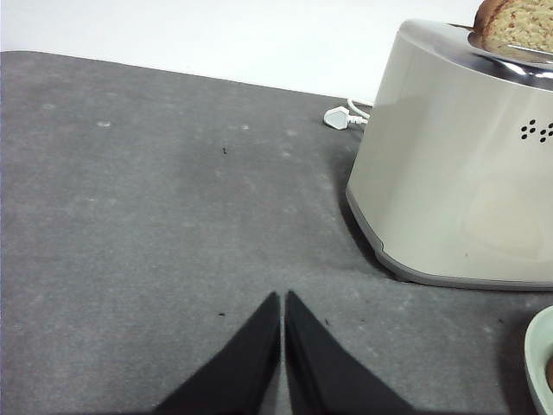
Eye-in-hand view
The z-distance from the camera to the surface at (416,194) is 29 cm.
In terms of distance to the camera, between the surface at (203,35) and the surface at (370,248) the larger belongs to the surface at (203,35).
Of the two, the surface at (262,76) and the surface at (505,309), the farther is the surface at (262,76).
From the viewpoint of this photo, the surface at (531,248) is 30 cm away.
